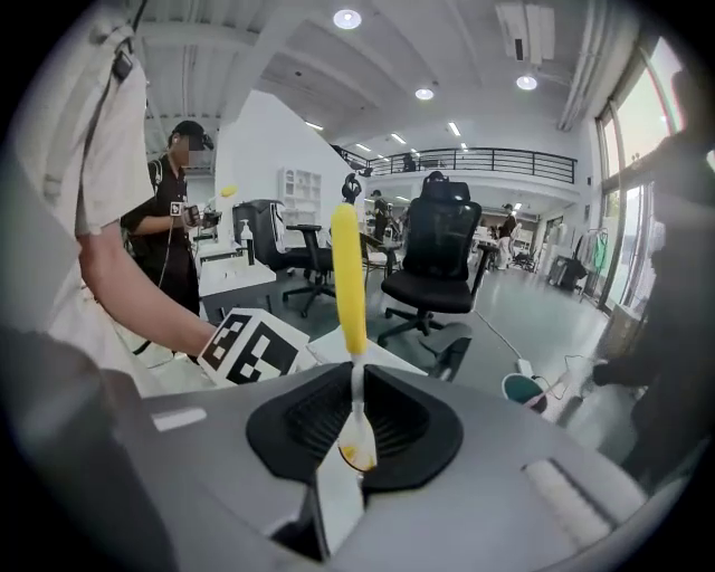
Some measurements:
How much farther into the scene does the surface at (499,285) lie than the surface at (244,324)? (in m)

2.34

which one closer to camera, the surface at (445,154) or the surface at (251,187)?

surface at (251,187)

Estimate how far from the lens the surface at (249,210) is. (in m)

1.92

